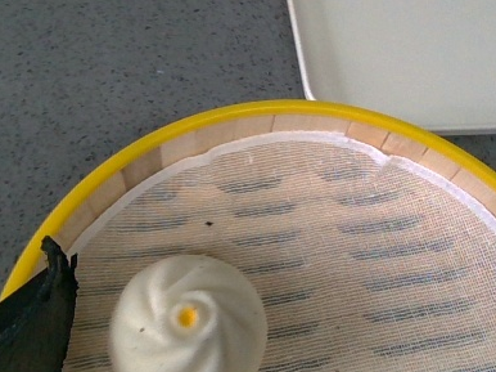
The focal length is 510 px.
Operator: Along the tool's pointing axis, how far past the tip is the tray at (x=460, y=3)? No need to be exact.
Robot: 31 cm
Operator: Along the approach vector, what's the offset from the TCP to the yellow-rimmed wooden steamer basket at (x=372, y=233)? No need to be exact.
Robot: 11 cm
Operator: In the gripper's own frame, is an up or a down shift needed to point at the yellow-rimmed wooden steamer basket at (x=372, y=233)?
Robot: Down
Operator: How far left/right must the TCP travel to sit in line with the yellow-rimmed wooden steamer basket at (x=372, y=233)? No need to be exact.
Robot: Right by 5 cm
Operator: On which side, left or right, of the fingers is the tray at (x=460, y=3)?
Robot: Right
